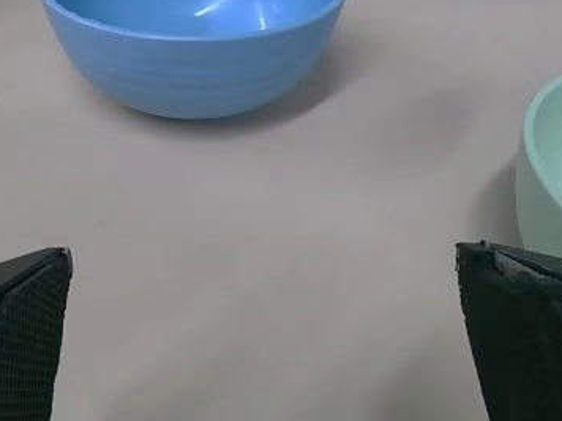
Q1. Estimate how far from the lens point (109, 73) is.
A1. 22.9 cm

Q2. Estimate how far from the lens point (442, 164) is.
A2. 26.4 cm

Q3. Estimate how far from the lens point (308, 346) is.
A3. 18.8 cm

